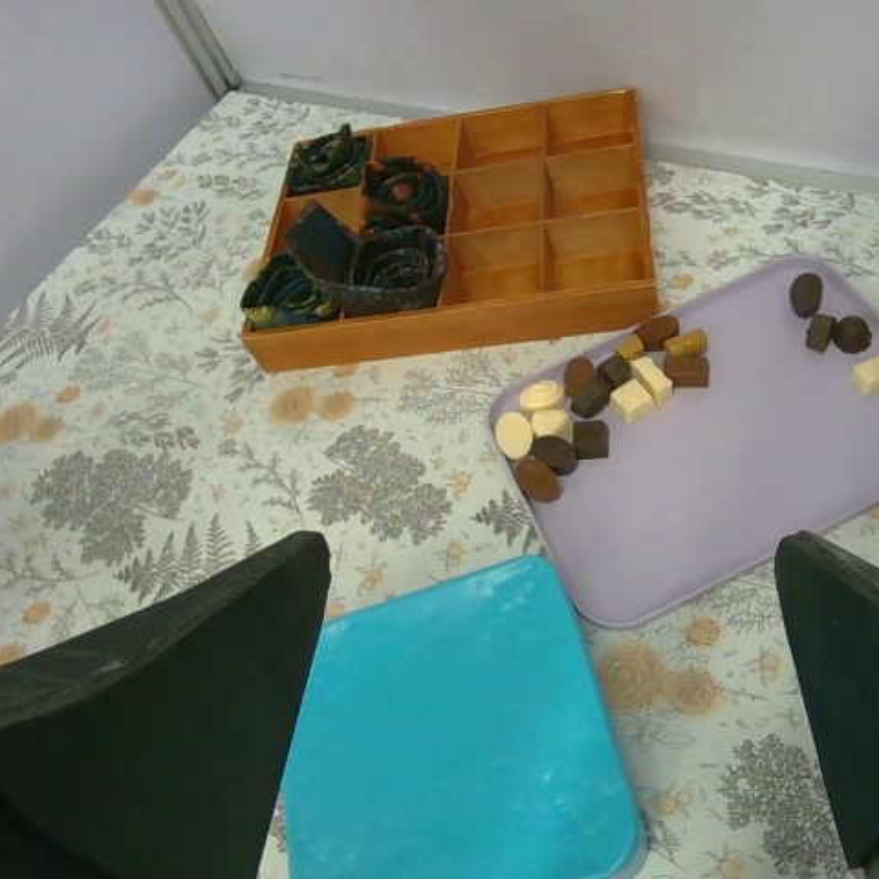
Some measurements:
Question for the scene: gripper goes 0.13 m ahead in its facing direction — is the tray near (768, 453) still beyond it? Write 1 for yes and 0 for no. 1
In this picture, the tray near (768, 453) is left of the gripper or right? Pretty sure it's right.
